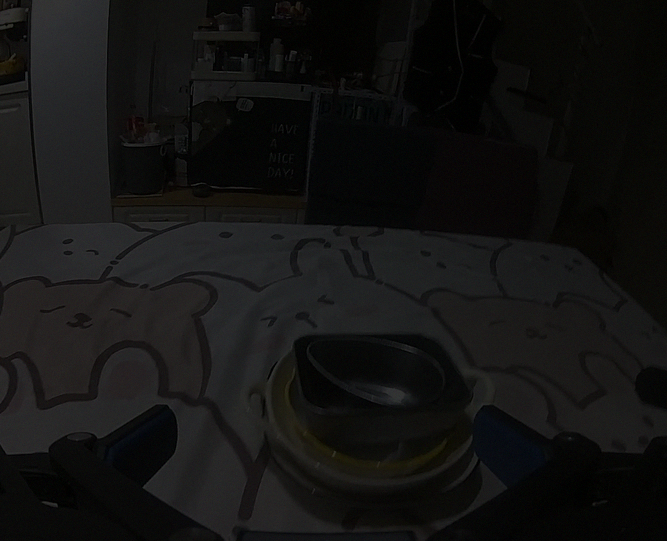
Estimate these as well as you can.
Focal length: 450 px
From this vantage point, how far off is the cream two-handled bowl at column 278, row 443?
I'd estimate 0.320 m.
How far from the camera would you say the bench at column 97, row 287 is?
Its depth is about 0.561 m.
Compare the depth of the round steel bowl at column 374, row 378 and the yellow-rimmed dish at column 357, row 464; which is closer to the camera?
The yellow-rimmed dish is closest.
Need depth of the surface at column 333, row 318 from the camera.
Looks like 0.571 m.
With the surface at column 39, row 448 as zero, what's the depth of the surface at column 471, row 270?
Looks like 0.424 m.
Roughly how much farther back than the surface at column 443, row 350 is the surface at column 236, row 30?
Depth difference is 1.590 m.
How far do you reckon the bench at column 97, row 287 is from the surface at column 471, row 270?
Estimated: 0.590 m.
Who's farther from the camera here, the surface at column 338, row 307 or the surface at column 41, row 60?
It's the surface at column 41, row 60.
